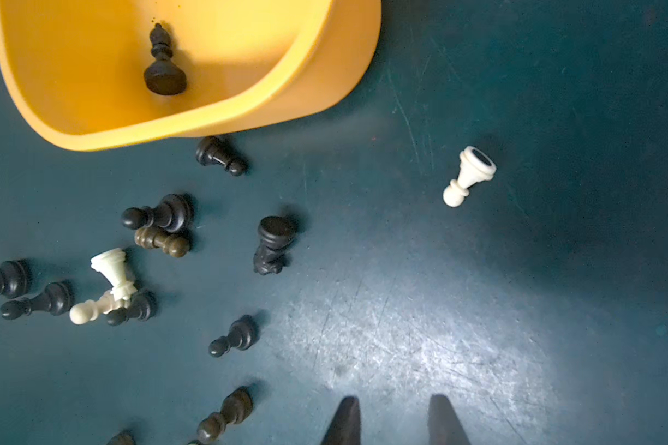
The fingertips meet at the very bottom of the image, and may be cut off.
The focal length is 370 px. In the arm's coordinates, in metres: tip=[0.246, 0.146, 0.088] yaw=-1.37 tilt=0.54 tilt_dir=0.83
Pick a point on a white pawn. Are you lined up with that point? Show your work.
White pawn: pixel (476, 164)
Where the gripper would land: (441, 324)
Error right in the image ≈ 0.016 m
Error up in the image ≈ 0.067 m
Image right, in the arm's axes = (cos(yaw), sin(yaw)) = (cos(-1.37), sin(-1.37)) = (0.199, -0.980)
Image up, in the arm's axes = (-sin(yaw), cos(yaw)) = (0.980, 0.199)
Move = error right × image right + error up × image up = 0.016 × (0.199, -0.980) + 0.067 × (0.980, 0.199) = (0.069, -0.002) m
Target = tip + move = (0.246, 0.146) + (0.069, -0.002) = (0.315, 0.144) m
Distance to move = √(0.069² + (-0.002)²) = 0.069 m
Lined up (within 0.02 m)? 0.069 ≥ 0.02, so no
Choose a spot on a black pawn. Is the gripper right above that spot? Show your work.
Black pawn: pixel (163, 76)
Where the gripper would land: (441, 324)
Error right in the image ≈ -0.145 m
Error up in the image ≈ 0.114 m
Image right, in the arm's axes = (cos(yaw), sin(yaw)) = (cos(-1.37), sin(-1.37)) = (0.199, -0.980)
Image up, in the arm's axes = (-sin(yaw), cos(yaw)) = (0.980, 0.199)
Move = error right × image right + error up × image up = -0.145 × (0.199, -0.980) + 0.114 × (0.980, 0.199) = (0.083, 0.165) m
Target = tip + move = (0.246, 0.146) + (0.083, 0.165) = (0.329, 0.311) m
Distance to move = √(0.083² + 0.165²) = 0.185 m
Lined up (within 0.02 m)? 0.185 ≥ 0.02, so no
